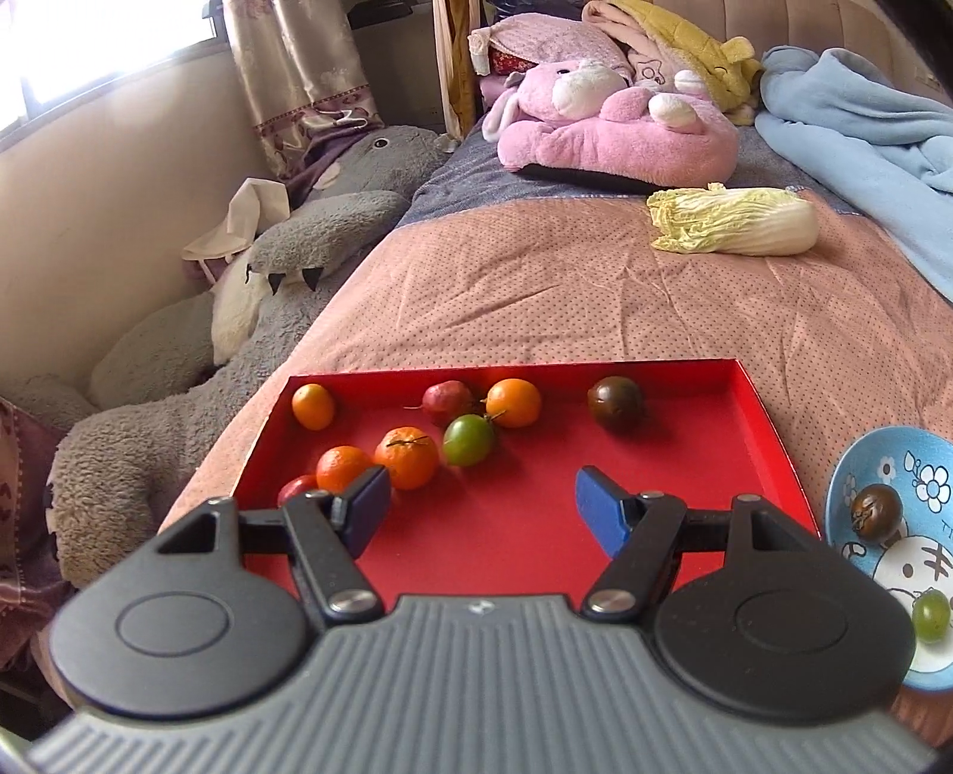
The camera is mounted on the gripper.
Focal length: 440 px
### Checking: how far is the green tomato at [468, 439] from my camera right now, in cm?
About 26.4 centimeters

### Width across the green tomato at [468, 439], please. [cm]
About 3.1 centimeters

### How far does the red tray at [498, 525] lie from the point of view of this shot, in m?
About 0.245 meters

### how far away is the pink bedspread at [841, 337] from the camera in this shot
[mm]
About 312 millimeters

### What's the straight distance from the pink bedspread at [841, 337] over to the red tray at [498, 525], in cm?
About 35.1 centimeters

